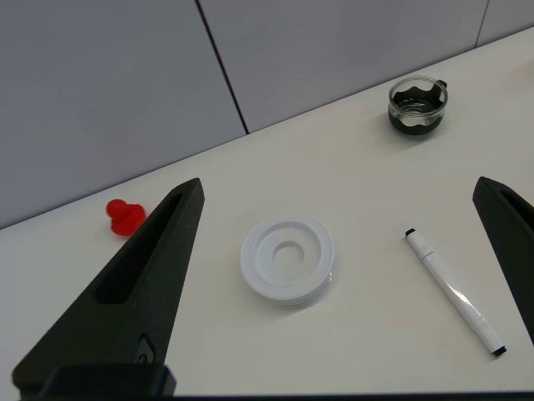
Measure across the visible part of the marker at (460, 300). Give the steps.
Actual size ≈ 15.4 cm
Opposite edges: (409, 230), (501, 354)
Apparent size = √((501 - 409)² + (354 - 230)²) = 154 px
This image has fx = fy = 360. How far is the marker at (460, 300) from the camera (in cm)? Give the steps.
Depth = focal length × actual size / apparent size = 360 × 15.4 / 154 = 36.0 cm
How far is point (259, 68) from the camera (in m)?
0.473
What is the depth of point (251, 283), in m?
0.383
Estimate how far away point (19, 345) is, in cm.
41.5
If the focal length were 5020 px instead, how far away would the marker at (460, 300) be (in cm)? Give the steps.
Depth = focal length × actual size / apparent size = 5020 × 15.4 / 154 = 502.0 cm
